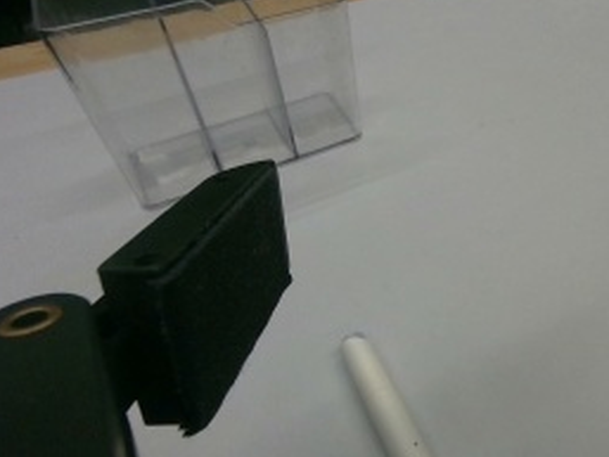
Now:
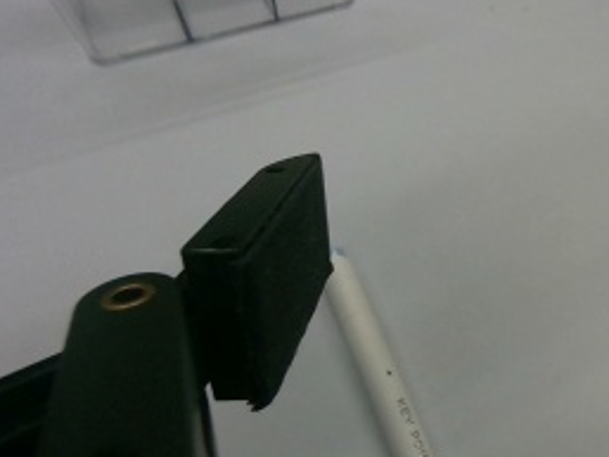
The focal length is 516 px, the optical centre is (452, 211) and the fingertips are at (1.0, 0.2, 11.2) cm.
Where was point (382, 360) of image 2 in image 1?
[406, 433]
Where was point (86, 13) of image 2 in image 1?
[141, 173]
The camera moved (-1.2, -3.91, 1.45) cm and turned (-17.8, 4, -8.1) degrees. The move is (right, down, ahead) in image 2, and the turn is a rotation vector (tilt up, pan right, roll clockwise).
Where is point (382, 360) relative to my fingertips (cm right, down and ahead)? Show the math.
Match in image 1: (406, 433)
Lens distortion: small
Corrected for the turn = (406, 433) rotated by (17.8, -4, 8.1) degrees = (356, 252)
Shift in y = 252 - 360 = -108 px
Pixels from centre = 252 - 211 = 41 px
Depth = (focal length * move down - pixels from centre * move ahead) / shift = (516 * (-3.91) - 41 * 1.45) / (-108) = (-2017.56 - 59.45) / (-108) = -2077.01 / (-108) = 19.2 cm
Right of the camera = (x - centre x) * depth / focal length = (382 - 452) * 19.2 / 516 = -2.6 cm
Down from the camera = (y - centre y) * depth / focal length = (360 - 211) * 19.2 / 516 = 5.5 cm
Offset = (right, down, depth) - fingertips = (-2.6, 5.5, 19.2) - (1.0, 0.2, 11.2) = (-3.6, 5.3, 8.0) cm
Would closing now pinch that exact spot? no
